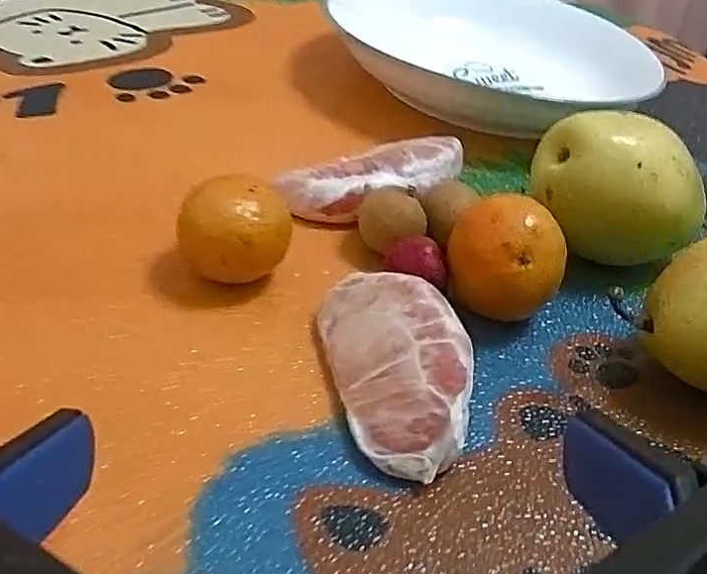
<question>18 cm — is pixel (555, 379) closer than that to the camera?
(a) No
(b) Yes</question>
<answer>a</answer>
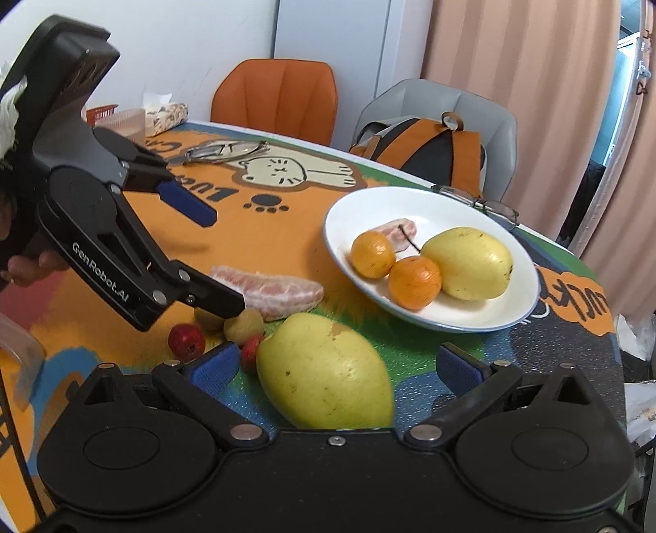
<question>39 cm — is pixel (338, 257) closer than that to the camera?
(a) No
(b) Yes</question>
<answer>b</answer>
